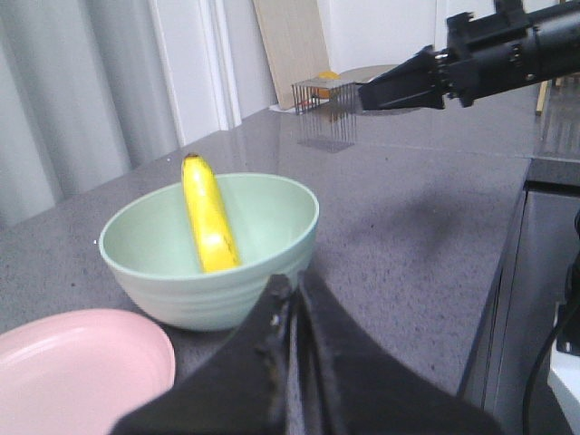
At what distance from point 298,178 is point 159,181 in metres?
0.236

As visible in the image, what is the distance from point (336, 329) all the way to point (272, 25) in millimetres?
1027

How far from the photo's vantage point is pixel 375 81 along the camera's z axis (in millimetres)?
388

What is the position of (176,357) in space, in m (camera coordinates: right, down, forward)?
(-0.096, 0.133, 0.378)

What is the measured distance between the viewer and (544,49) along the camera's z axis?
33.4 centimetres

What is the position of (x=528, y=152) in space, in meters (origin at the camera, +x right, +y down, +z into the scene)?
(0.382, -0.075, 0.723)

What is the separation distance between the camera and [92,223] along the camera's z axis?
62.8cm

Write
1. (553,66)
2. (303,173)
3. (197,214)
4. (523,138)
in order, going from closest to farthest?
(553,66) < (197,214) < (303,173) < (523,138)

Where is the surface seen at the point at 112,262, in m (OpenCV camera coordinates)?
(-0.138, 0.049, 0.350)

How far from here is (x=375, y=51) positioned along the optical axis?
47.75 inches

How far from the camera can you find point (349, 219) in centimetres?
57.9

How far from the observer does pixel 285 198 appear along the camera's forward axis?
1.541 ft

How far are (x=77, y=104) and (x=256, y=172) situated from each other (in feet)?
1.016

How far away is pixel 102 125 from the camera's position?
2.547ft

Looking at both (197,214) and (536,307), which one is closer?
(197,214)

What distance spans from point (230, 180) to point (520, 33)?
0.310 metres

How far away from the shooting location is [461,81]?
0.333 meters

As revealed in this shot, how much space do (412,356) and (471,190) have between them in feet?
1.084

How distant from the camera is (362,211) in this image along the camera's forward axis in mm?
596

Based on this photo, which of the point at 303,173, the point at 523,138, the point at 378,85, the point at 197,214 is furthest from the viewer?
the point at 523,138

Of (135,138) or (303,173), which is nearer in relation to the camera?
(303,173)

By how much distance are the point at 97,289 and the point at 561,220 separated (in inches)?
26.74

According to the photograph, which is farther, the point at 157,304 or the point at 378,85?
the point at 378,85
